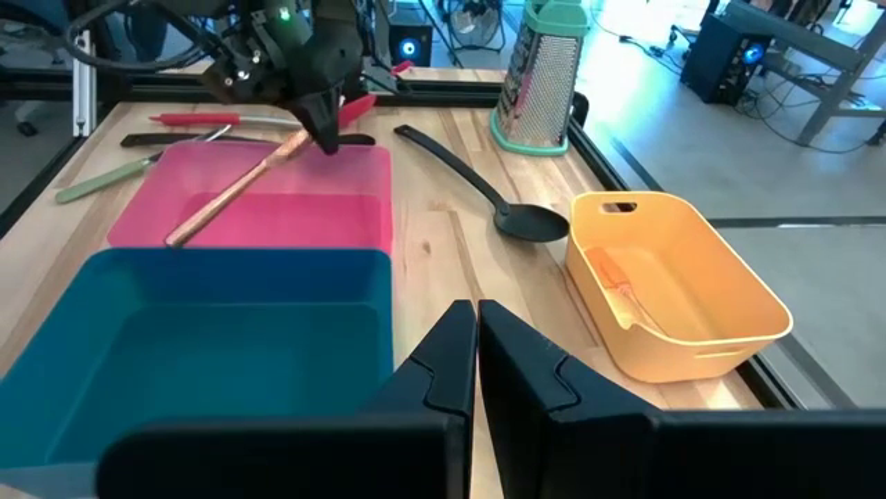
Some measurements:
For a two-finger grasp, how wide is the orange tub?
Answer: 0.230m
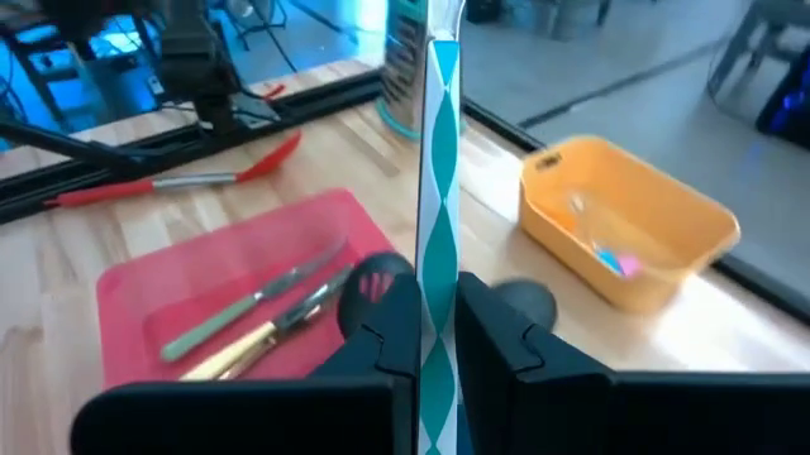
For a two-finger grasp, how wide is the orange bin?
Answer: 0.200m
